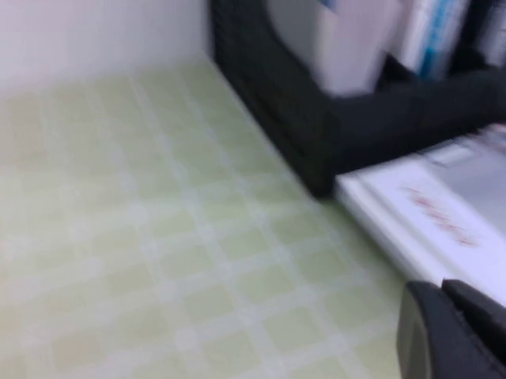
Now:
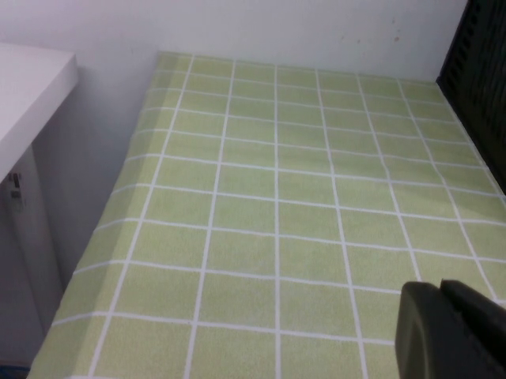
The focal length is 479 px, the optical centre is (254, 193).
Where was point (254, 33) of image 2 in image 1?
[13, 80]
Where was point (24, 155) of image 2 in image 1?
out of view
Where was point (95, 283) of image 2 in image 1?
out of view
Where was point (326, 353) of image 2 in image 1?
out of view
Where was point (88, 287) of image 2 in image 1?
out of view
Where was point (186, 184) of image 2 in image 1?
out of view
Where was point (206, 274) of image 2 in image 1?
out of view
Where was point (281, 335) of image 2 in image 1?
out of view
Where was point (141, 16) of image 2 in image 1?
out of view
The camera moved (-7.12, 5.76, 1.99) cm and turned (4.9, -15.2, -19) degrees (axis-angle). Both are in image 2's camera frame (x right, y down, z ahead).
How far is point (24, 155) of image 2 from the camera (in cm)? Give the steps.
In image 1: out of view, so can't triangulate
Depth by eye ≈ 59.3 cm
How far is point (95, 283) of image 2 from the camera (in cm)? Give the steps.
In image 1: out of view, so can't triangulate
Depth by eye ≈ 29.6 cm
